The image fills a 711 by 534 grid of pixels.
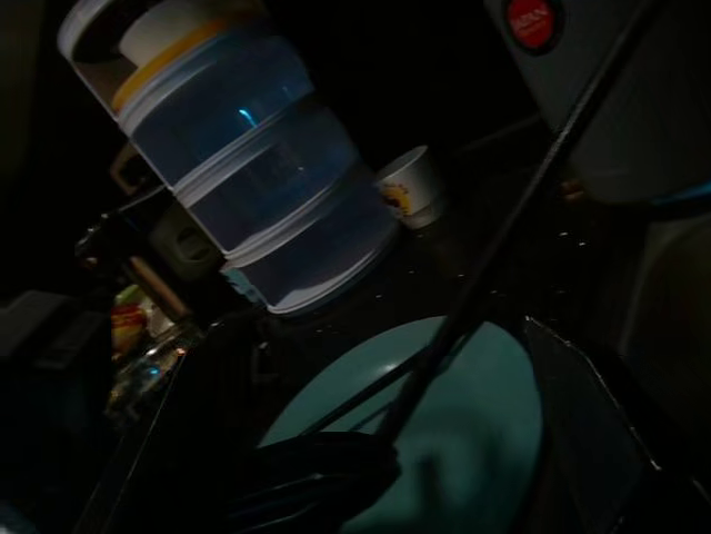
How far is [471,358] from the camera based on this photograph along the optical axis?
0.279 m

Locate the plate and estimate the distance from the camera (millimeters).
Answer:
[477, 423], 241 millimeters

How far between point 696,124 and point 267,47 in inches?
16.86

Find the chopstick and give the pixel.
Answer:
(522,211)

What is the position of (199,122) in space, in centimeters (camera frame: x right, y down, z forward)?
(-18.1, -15.8, 51.9)

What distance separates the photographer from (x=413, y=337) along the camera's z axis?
1.117 feet

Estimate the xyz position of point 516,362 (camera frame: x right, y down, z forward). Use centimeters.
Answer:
(9.0, 5.8, 25.0)

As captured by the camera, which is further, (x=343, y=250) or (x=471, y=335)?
(x=343, y=250)

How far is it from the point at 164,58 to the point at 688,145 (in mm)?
495

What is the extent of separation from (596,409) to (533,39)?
305 mm

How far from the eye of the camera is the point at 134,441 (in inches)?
2.57

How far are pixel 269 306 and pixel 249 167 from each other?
21.0cm

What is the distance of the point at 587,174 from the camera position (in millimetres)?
357

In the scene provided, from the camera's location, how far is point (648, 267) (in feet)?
1.074

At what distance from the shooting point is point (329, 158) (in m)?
0.567

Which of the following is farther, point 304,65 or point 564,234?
point 304,65

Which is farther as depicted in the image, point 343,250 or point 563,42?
point 343,250

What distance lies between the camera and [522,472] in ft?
0.631

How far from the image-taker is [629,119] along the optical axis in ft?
1.012
